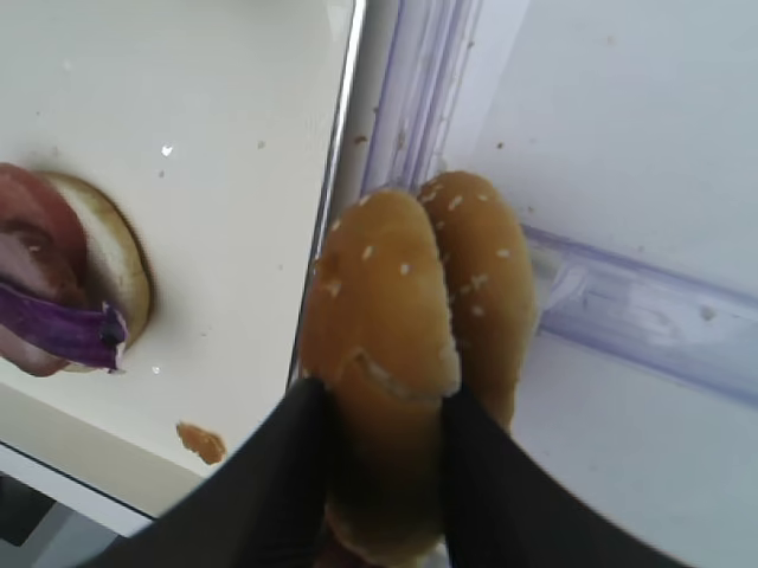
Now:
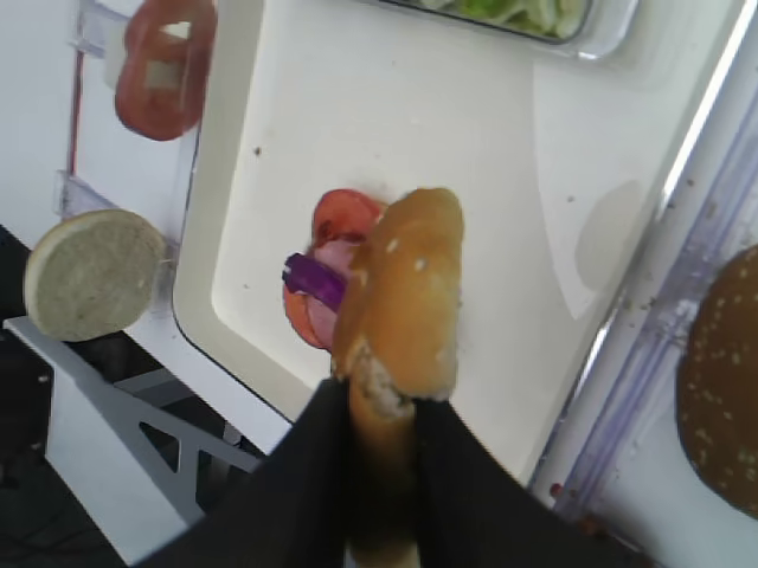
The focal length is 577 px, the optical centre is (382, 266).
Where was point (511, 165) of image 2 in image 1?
[189, 109]
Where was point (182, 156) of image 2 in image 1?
out of view
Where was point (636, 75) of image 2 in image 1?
out of view
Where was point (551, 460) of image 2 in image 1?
hidden
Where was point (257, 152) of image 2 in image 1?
out of view
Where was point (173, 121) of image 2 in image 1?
out of view
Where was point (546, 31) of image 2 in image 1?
out of view
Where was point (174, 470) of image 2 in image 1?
out of view
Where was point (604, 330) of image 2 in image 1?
hidden
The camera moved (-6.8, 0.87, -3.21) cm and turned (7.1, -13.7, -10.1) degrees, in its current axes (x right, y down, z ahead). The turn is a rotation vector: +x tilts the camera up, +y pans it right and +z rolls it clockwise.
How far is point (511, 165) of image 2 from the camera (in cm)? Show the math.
Same point in image 1: (189, 109)
Lens distortion: small
Without the rotation = (189, 109) rotated by (-7.1, 13.7, 10.1) degrees = (358, 171)
Disparity in x = 358 − 511 = -153 px
Pixels from centre = 358 − 382 = -24 px
Depth = (focal length × move right − pixels from centre × move ahead) ÷ disparity = (577 × (-6.8) − (-24) × (-3.21)) ÷ (-153) = (-3923.6 − 77.04) ÷ (-153) = -4000.64 ÷ (-153) = 26.1 cm
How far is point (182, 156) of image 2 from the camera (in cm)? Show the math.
Same point in image 1: out of view, so can't triangulate
Estimated depth ≈ 35.7 cm
